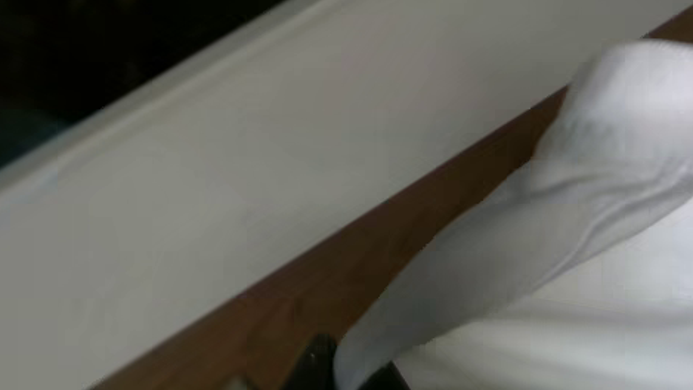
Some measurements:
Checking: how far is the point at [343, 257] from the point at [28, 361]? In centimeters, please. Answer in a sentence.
I'd say 50.8 centimeters.
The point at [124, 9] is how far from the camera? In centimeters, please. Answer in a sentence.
I'd say 56.9 centimeters.
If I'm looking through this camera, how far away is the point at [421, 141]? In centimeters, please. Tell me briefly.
80.6 centimeters.
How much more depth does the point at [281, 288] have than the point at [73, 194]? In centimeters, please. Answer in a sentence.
The gap is 20.9 centimeters.
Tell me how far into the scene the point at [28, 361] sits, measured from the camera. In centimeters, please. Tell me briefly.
Somewhere near 72.5 centimeters.
